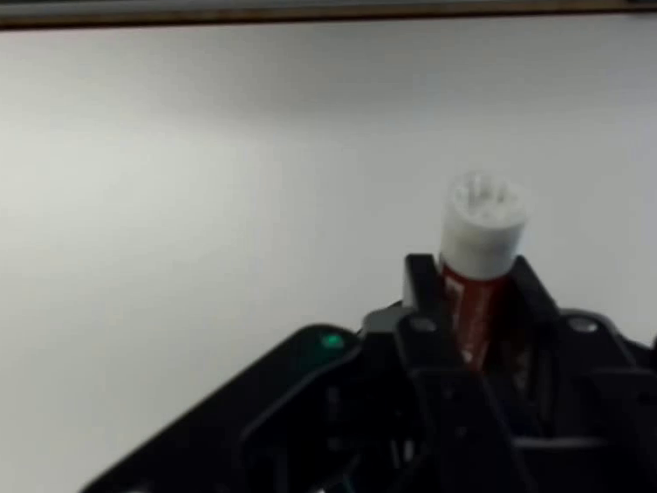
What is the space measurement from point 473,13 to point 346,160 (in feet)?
0.33

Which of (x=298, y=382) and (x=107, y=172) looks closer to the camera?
(x=298, y=382)

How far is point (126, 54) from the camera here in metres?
0.34

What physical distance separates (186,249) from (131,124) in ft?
0.24

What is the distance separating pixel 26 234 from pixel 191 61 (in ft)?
0.41

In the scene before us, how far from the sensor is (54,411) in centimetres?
33.1

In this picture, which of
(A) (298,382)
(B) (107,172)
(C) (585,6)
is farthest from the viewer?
(B) (107,172)

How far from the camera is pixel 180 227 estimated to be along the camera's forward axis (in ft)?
1.09

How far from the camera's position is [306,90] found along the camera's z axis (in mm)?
330

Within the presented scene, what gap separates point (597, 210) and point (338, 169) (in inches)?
5.04

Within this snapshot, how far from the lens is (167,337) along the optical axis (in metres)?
0.33

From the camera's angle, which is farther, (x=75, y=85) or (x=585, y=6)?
(x=75, y=85)

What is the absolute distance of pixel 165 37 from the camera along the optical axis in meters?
0.34

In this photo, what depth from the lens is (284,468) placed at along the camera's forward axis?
0.358 ft

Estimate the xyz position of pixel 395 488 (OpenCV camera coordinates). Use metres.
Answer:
(0.009, 0.033, 0.089)

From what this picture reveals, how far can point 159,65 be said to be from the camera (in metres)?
0.34

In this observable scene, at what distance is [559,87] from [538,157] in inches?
1.46

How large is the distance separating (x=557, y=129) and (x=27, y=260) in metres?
0.28

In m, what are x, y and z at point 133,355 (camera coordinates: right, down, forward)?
(-0.098, 0.055, 0.328)

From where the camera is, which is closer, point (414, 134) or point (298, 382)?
point (298, 382)

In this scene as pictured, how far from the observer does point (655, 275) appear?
0.980ft

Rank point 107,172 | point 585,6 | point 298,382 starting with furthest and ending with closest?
point 107,172, point 585,6, point 298,382

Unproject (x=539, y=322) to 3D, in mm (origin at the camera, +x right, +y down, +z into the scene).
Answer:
(44, 16, 134)
